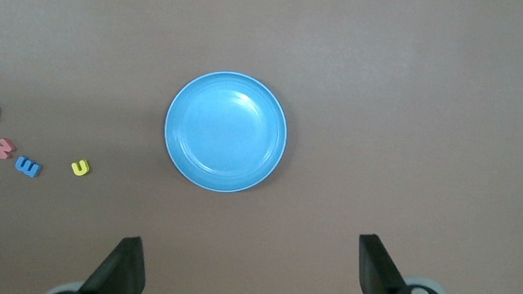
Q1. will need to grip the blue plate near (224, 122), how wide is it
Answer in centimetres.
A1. Approximately 19.7 centimetres

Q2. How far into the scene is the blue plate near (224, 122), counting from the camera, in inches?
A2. Approximately 24.1 inches

